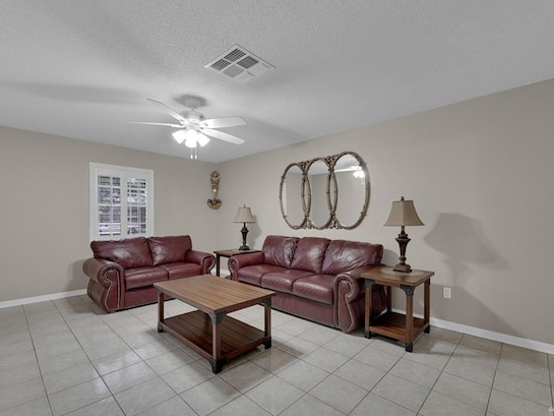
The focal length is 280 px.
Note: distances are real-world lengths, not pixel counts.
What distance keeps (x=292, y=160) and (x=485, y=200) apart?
2822 millimetres

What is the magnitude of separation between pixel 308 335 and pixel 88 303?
10.7ft

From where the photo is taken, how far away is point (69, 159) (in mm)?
4475

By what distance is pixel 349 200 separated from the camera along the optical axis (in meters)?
4.02

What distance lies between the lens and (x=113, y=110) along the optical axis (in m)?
3.30

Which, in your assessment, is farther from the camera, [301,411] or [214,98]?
[214,98]

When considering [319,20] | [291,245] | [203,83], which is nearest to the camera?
[319,20]

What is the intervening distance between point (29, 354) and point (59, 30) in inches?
108

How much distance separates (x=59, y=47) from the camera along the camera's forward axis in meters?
2.07

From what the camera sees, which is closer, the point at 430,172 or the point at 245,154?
the point at 430,172

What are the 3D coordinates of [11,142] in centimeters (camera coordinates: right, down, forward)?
(-380, -93, 401)

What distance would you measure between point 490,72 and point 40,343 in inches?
196

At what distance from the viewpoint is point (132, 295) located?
381cm

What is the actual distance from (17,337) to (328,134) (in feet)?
14.8

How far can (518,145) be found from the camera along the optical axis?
2.69 meters

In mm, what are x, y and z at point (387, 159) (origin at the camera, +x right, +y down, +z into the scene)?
(1469, -646, 3620)

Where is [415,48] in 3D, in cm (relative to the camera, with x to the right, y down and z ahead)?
(105, -121, 207)

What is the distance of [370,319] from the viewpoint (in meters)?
3.03

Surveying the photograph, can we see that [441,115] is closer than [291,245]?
Yes

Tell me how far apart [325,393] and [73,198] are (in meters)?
4.66

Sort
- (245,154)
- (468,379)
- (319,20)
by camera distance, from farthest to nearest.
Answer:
1. (245,154)
2. (468,379)
3. (319,20)

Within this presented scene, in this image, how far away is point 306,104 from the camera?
122 inches

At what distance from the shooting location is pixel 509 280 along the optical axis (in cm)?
271
